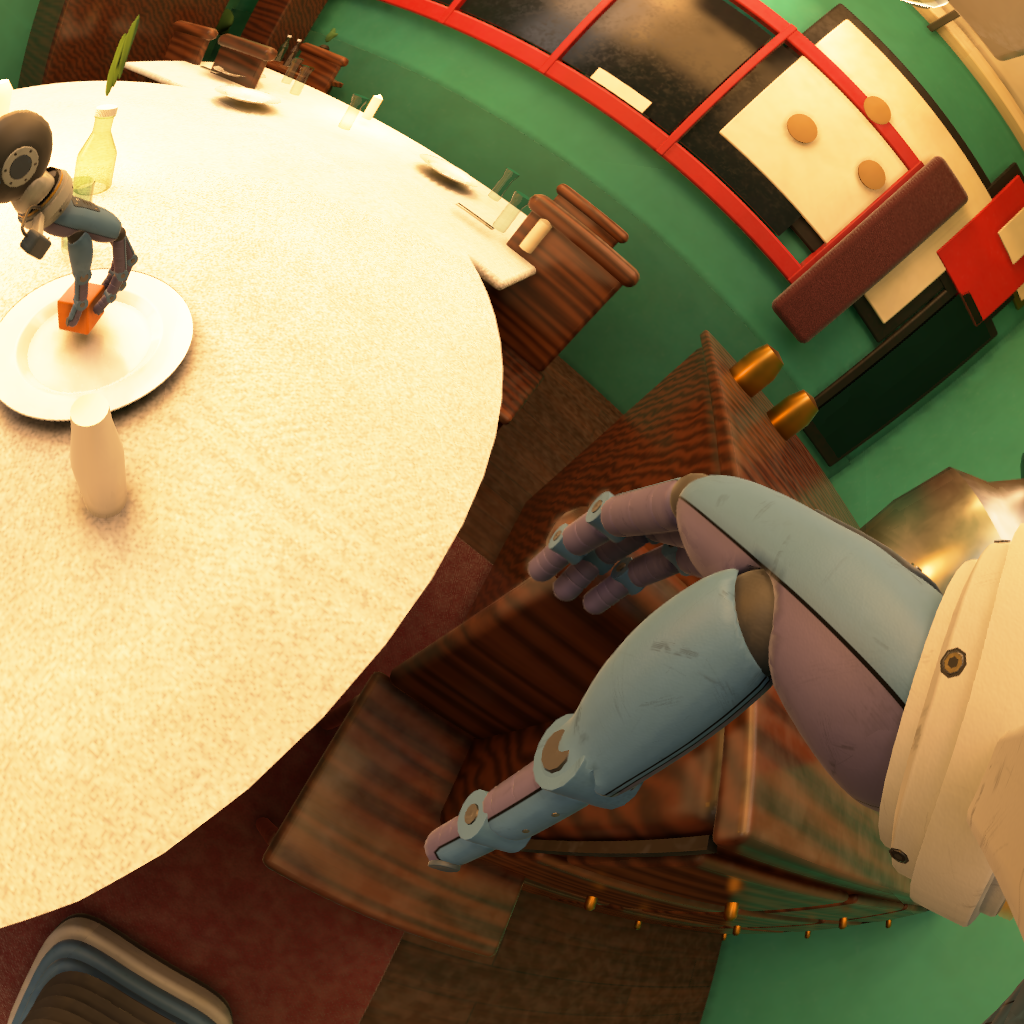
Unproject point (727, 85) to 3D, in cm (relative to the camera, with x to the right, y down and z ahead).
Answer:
(115.9, -229.3, 144.5)

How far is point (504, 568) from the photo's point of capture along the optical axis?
4.667 ft

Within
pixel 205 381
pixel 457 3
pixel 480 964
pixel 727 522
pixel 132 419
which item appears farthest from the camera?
pixel 457 3

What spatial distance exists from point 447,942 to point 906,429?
3517 millimetres

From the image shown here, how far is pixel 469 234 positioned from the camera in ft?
4.02

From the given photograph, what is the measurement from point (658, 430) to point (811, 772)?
2.923 ft

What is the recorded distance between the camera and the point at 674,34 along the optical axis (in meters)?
1.35

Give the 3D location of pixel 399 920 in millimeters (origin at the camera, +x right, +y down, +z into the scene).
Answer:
(-177, 642, 487)

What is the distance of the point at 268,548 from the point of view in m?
0.42

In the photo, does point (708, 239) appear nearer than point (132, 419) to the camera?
No

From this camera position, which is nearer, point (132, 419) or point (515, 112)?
point (132, 419)

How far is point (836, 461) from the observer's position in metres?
2.59

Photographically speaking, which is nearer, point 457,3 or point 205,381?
point 205,381

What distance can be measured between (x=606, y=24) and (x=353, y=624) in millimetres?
3096

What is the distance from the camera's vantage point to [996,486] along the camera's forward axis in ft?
1.53

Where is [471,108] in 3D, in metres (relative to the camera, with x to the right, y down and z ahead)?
(-0.253, -2.518, 2.015)

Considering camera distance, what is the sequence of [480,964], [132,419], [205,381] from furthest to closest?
[480,964] → [205,381] → [132,419]

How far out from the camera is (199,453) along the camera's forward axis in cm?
41.5

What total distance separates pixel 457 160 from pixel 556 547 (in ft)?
10.14

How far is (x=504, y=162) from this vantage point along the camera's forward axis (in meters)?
2.21

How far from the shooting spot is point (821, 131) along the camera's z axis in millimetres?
1415

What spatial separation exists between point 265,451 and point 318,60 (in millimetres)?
3103

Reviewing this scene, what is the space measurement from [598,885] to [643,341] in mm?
2818
